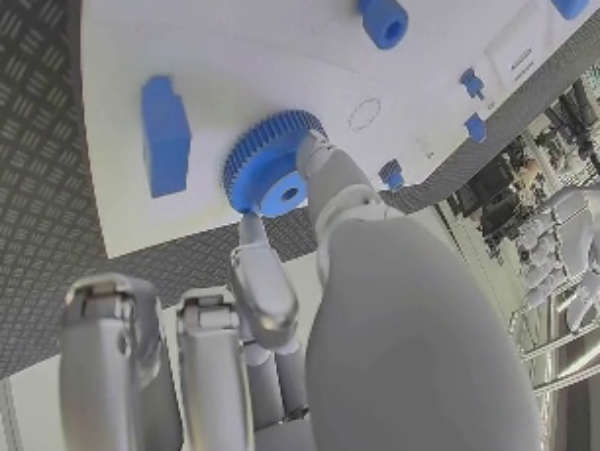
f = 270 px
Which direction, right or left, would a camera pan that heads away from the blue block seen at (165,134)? Right.
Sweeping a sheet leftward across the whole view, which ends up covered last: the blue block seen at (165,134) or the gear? The blue block.
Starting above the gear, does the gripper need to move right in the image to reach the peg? Yes.
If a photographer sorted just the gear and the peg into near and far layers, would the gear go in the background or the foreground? The background.
